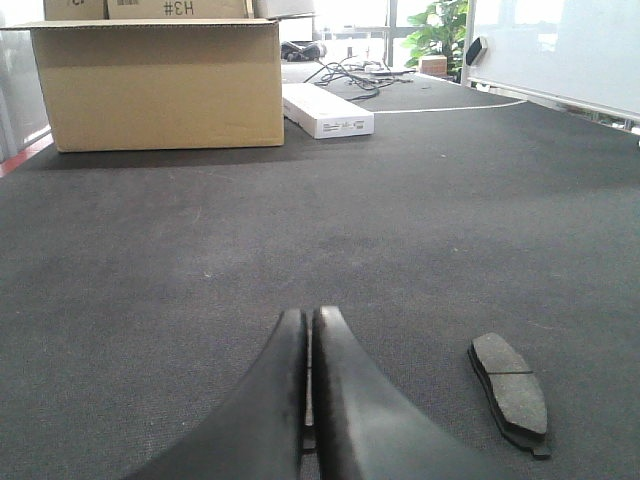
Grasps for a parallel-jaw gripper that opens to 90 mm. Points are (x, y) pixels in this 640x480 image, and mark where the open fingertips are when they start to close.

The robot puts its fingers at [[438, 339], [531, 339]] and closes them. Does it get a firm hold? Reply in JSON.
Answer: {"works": false, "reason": "slips"}

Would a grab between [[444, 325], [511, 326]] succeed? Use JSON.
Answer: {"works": false, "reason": "misses"}

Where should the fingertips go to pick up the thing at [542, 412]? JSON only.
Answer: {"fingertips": [[468, 386], [548, 386]]}

